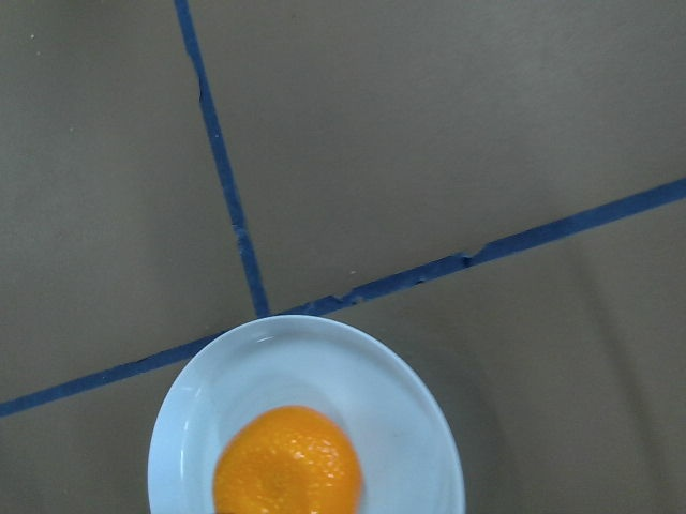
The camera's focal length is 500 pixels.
Prompt: How far does the spot at x=322, y=155 lie from the point of view of this shot? Measure in inches.
Response: 13.3 in

Prompt: How far does the spot at x=183, y=304 lie from the point of view of this shot? Measure in inches.
Response: 14.2 in

Prompt: How far does the spot at x=205, y=55 lie from the point of view of this shot? Measure in inches.
Response: 14.6 in

Prompt: How far does the spot at x=298, y=33 lie from the point of view of this shot? Measure in inches.
Response: 13.7 in

Prompt: How far does the spot at x=493, y=317 lie from the point of view of this shot? Measure in inches.
Response: 11.6 in

Prompt: How far does the spot at x=379, y=350 lie from the point of view of this shot? Measure in inches.
Response: 11.2 in

